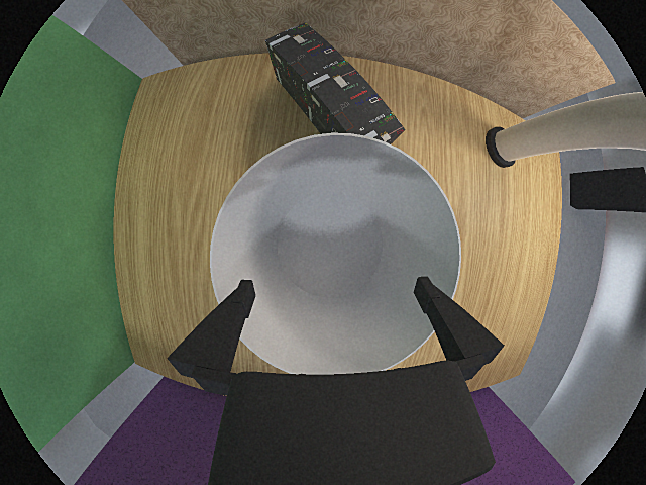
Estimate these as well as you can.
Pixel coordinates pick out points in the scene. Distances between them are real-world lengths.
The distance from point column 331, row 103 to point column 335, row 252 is 219 millimetres.
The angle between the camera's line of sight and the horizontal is 83 deg.
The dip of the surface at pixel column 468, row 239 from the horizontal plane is 0 deg.
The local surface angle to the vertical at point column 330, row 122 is 0 deg.
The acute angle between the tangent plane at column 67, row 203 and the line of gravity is 0 deg.
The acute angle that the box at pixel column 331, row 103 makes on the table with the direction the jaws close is 56 deg.
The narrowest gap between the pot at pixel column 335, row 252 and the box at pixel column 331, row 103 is 9 millimetres.
